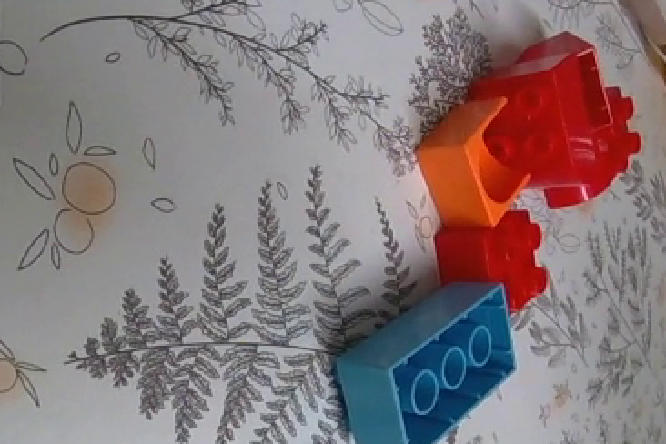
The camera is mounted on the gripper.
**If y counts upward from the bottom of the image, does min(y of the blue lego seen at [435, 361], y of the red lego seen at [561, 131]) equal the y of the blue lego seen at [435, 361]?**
yes

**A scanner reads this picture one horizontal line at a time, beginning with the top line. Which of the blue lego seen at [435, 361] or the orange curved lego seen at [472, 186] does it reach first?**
the orange curved lego

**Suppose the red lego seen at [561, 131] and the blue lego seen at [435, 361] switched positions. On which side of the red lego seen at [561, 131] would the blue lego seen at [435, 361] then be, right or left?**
right

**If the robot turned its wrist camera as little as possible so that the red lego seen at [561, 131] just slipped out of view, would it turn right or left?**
left

